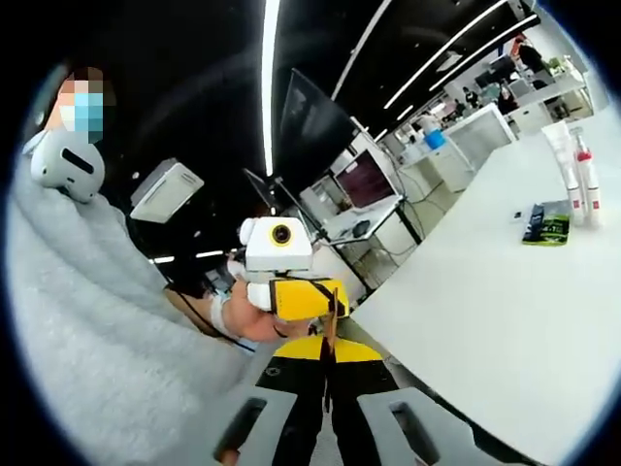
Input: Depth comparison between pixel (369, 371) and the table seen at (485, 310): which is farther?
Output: table seen at (485, 310)
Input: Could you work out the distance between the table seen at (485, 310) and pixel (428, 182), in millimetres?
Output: 3771
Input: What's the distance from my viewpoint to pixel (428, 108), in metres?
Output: 4.217
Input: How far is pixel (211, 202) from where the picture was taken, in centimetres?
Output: 365.0
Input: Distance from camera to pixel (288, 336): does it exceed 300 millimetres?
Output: no
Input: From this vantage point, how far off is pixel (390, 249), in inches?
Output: 81.7
